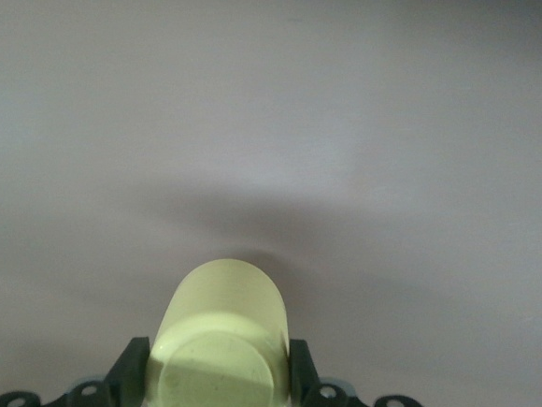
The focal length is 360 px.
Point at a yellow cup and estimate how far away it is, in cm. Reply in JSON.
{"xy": [217, 375], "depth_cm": 13.7}
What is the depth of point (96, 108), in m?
0.33
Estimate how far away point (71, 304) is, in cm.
34.8
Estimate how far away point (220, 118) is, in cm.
31.7
